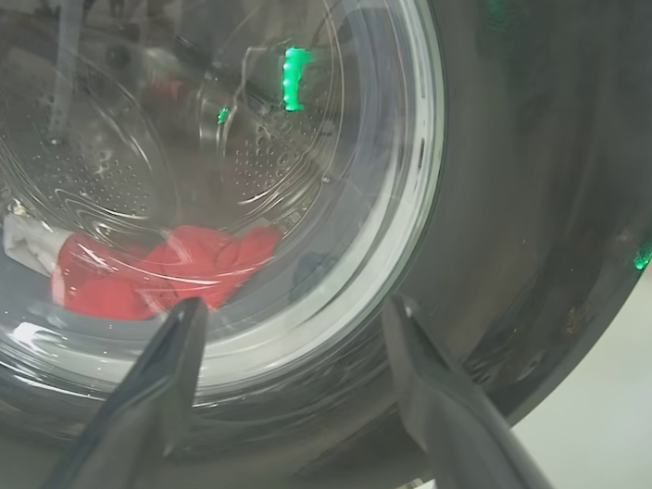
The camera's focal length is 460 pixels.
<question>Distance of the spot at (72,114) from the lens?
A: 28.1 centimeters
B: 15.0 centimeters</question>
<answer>A</answer>
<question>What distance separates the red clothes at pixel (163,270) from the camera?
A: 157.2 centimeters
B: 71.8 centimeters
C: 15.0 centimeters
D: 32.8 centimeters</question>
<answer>D</answer>
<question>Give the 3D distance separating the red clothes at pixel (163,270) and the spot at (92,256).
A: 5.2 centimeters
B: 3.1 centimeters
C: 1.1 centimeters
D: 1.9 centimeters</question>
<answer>A</answer>
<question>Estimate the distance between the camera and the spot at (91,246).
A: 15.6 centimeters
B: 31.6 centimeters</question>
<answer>B</answer>
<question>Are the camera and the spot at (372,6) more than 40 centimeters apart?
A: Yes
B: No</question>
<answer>B</answer>
